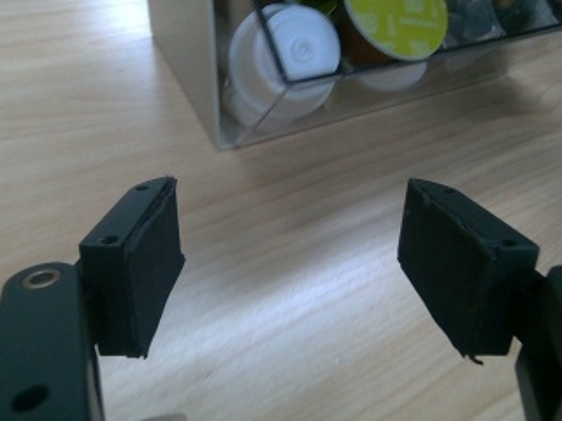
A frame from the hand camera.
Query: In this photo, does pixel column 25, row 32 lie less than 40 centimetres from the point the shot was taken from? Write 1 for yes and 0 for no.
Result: 1
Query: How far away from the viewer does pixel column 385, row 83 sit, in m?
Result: 0.217 metres
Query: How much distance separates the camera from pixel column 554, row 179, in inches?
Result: 10.1 inches
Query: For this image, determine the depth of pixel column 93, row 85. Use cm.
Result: 23.4 centimetres
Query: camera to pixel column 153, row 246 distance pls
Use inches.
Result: 3.3 inches
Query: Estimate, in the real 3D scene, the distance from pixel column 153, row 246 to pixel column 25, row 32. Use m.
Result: 0.261 metres
